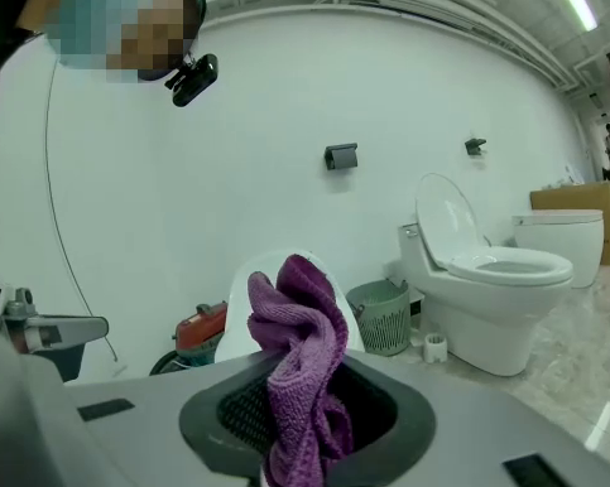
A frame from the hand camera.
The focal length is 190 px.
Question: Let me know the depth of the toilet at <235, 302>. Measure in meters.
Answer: 0.669 m.

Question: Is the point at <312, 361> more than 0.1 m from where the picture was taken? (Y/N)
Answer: N

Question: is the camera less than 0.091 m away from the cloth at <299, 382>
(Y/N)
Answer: Y

